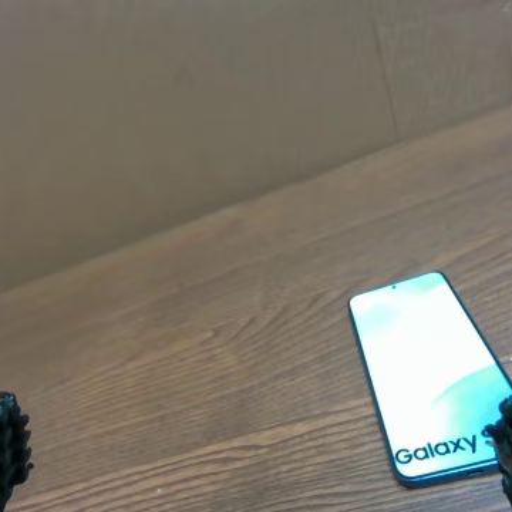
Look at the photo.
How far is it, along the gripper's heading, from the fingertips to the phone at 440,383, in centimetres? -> approximately 14.0 cm
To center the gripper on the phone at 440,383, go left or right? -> right
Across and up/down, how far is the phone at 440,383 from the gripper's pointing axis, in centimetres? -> 11.2 cm right and 11.4 cm down
